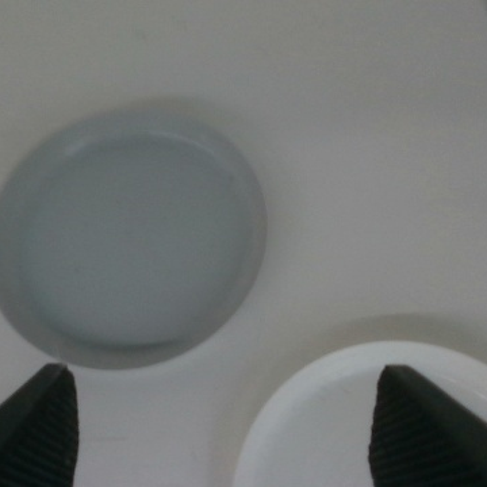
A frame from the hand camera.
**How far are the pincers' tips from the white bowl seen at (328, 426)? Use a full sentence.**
The white bowl seen at (328, 426) lies roughly 0.268 metres from the fingertips.

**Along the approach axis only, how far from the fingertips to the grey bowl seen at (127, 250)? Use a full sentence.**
The approach-axis offset between the TCP and the grey bowl seen at (127, 250) is 0.287 metres.

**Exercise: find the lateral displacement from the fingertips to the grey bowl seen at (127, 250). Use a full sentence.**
Laterally, the grey bowl seen at (127, 250) lies away from the gripper tips by 0.052 metres left.

